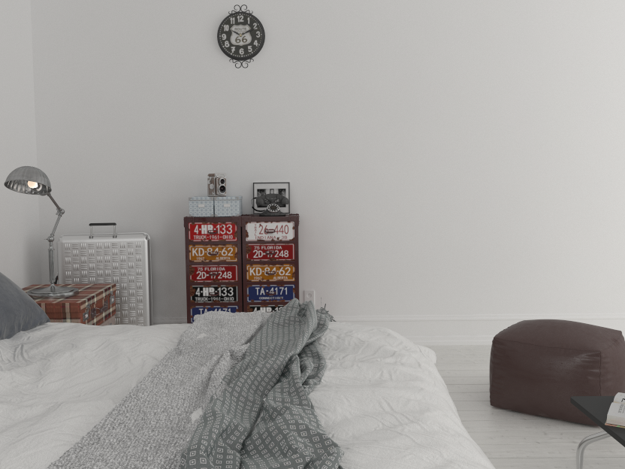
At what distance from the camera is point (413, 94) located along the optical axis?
459 centimetres

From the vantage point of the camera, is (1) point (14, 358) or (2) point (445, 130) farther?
(2) point (445, 130)

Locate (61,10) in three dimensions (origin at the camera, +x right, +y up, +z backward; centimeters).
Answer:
(-172, 153, -451)

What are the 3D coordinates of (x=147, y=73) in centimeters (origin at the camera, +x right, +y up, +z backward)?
(-114, 111, -455)

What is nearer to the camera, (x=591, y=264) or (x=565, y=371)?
(x=565, y=371)

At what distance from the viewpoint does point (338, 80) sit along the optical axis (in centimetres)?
457

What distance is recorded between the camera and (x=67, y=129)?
457 centimetres

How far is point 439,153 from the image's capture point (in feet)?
15.2

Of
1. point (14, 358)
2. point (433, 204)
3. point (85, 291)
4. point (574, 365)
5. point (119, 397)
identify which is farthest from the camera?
point (433, 204)

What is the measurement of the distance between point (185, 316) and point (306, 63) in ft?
6.41

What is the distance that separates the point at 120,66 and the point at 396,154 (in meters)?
2.00

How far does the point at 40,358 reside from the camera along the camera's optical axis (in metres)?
2.33

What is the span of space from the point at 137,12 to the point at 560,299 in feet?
11.6

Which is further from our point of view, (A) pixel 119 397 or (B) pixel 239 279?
(B) pixel 239 279

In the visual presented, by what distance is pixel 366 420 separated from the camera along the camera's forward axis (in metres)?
1.79

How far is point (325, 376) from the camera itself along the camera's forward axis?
85.1 inches

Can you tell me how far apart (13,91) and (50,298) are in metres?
1.55

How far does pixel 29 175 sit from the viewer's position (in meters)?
3.25

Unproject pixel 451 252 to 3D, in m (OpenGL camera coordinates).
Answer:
(0.96, -0.12, -4.68)

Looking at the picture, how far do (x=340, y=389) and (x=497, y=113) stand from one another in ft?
10.4

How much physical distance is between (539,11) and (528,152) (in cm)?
95

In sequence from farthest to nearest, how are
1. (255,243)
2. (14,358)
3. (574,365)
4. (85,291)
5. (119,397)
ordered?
(255,243) > (85,291) > (574,365) > (14,358) > (119,397)

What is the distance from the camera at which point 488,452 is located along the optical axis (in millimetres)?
2847
